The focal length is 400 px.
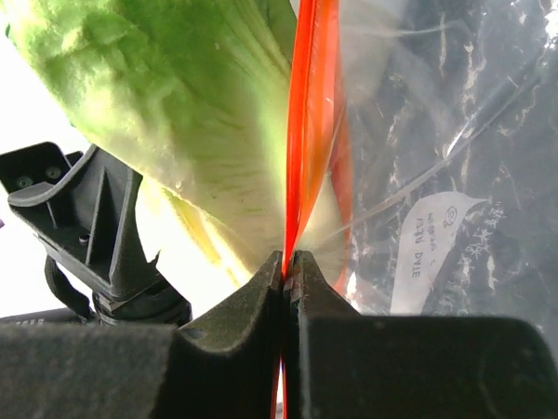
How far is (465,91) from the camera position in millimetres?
341

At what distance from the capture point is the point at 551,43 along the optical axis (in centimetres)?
25.5

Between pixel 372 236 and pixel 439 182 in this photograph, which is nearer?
pixel 439 182

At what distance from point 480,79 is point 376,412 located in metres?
0.36

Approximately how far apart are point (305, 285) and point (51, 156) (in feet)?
0.77

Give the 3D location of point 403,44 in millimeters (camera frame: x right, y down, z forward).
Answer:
(135, -179, 427)

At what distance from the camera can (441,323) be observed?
0.107 feet

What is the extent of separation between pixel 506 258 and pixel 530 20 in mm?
179

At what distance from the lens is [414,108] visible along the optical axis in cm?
42.2

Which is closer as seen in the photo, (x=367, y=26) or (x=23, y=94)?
(x=367, y=26)

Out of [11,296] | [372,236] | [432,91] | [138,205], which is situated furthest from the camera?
[11,296]

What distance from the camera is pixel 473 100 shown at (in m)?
0.33

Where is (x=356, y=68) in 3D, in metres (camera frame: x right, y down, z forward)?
(0.090, -0.163, 0.461)

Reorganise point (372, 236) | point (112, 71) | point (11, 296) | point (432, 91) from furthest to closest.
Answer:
1. point (11, 296)
2. point (372, 236)
3. point (432, 91)
4. point (112, 71)

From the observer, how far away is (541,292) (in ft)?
0.93

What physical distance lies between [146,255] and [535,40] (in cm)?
28.6

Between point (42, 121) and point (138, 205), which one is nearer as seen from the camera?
point (138, 205)

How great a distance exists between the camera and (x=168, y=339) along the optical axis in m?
0.04

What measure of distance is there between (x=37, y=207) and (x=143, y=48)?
0.415 feet

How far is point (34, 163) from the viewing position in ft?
0.88

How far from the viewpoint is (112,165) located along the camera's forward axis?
173mm

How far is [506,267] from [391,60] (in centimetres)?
26.4

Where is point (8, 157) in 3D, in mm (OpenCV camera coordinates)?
(-167, -32, 261)
